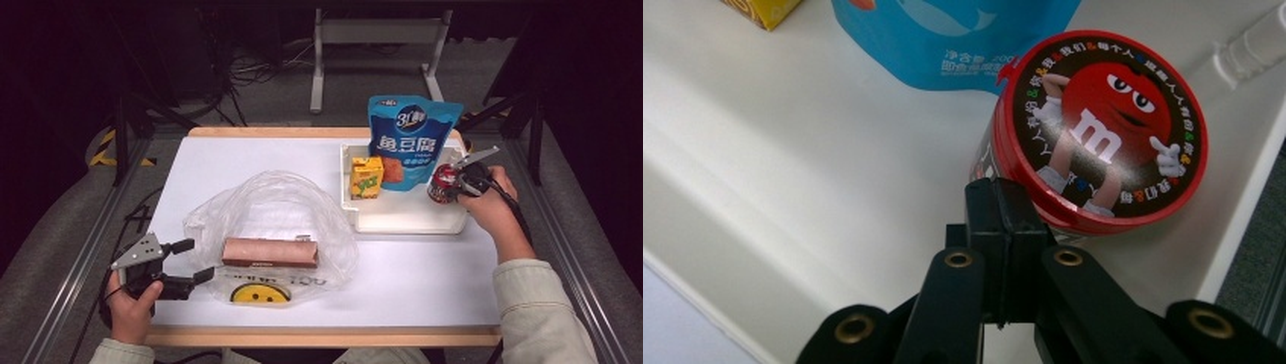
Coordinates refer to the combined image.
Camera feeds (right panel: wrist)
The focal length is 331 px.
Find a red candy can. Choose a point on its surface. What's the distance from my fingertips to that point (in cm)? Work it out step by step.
Where the fingertips would meet: pixel (990, 201), depth ≈ 11.2 cm
Red candy can: pixel (1106, 120), depth ≈ 10.7 cm
Ahead = object depth − fingertip depth = 10.7 − 11.2 = -0.5 cm
Right of the fingertips ≈ 3.8 cm
Down from the fingertips ≈ -2.7 cm
Distance = √(ahead² + right² + down²) = √((-0.5)² + 3.8² + (-2.7)²) = 4.7 cm
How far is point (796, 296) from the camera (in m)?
0.142
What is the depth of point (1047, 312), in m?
0.069
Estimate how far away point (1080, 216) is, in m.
0.096
